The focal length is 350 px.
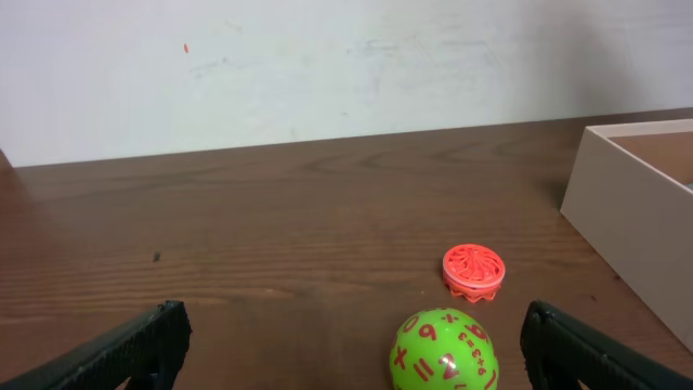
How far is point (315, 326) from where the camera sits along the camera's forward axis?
0.290m

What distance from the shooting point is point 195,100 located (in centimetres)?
55.5

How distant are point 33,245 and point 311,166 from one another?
357 millimetres

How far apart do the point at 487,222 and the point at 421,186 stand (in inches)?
4.01

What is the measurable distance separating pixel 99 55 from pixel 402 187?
48.3 centimetres

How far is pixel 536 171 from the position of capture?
0.470m

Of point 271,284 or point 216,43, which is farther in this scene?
point 216,43

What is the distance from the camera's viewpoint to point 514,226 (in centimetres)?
37.8

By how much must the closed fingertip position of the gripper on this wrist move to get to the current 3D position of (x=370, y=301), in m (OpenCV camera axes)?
(0.020, 0.059, 0.212)

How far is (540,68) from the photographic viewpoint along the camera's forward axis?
21.85 inches

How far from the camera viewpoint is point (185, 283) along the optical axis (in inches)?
13.55

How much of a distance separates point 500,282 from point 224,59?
478 mm

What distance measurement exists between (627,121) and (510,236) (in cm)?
39.8

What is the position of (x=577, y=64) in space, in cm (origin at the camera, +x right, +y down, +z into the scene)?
(36.3, -20.9, 55.5)

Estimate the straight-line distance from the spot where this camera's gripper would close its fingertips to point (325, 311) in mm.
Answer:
218

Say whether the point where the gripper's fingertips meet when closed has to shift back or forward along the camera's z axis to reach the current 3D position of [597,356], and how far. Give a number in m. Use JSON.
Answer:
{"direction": "back", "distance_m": 0.026}

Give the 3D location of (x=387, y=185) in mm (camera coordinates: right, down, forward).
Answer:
(50, -13, 469)

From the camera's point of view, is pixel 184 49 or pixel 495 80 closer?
pixel 184 49

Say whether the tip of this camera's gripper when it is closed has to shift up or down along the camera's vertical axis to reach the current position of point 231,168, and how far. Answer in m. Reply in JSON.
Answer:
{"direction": "up", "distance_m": 0.076}

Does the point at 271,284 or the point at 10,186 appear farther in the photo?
the point at 10,186

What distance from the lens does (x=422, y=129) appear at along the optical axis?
0.603m

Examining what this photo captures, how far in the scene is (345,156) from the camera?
551 mm

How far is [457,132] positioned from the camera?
594mm

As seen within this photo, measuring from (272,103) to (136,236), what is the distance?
0.279 m

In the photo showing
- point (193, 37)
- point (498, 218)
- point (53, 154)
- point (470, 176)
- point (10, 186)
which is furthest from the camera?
point (53, 154)

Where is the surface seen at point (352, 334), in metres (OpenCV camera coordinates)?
(0.002, 0.111, 0.282)

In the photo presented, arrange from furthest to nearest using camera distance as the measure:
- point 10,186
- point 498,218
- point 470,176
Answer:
1. point 10,186
2. point 470,176
3. point 498,218
